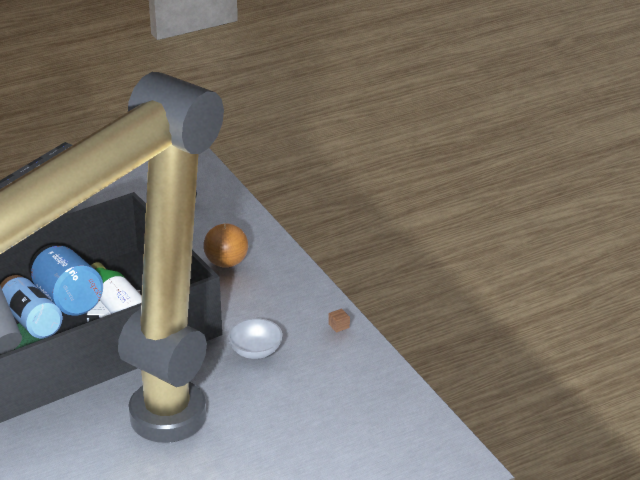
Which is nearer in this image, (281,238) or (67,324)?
(67,324)

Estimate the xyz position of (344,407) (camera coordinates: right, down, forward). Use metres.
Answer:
(0.038, 0.260, 2.218)

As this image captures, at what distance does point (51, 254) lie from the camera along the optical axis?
2.353m

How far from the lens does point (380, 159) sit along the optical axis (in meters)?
4.350

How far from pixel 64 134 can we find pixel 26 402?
2374 millimetres

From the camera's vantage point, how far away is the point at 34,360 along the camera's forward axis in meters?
2.168

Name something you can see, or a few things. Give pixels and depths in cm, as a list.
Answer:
- bowl [255,338]: 235.1 cm
- jar [31,307]: 226.0 cm

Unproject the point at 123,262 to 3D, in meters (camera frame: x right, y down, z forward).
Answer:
(-0.348, 0.040, 2.530)

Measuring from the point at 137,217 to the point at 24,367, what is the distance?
0.436 meters

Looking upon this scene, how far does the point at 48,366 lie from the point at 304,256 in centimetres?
55.5

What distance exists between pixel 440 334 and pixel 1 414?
5.479 feet

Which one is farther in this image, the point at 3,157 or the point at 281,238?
the point at 3,157

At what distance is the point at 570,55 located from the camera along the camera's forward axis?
16.093 feet

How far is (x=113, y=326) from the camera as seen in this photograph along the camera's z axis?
2.223m

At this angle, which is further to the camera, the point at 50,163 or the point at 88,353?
the point at 88,353

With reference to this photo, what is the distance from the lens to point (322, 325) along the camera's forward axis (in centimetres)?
238.7

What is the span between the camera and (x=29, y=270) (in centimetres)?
245.1

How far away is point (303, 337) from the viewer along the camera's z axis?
2.361 meters
